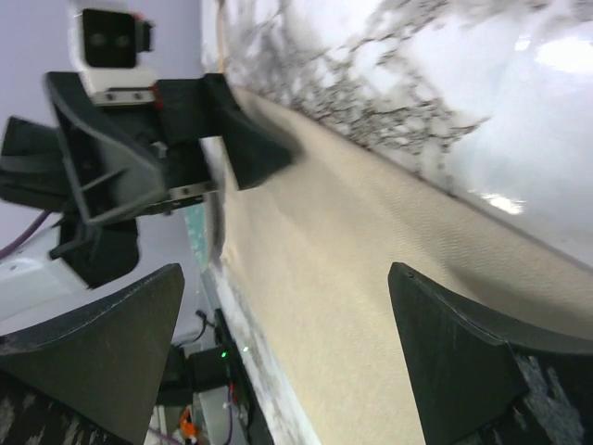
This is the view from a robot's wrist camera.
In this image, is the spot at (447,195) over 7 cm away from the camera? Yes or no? yes
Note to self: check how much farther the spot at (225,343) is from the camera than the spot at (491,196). The spot at (225,343) is farther by 45.5 cm.
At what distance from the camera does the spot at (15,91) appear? I'd say 51.9 cm.
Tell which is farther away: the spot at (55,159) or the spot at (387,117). The spot at (55,159), by depth.
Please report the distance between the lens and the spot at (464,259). Roughly 14.9 cm.
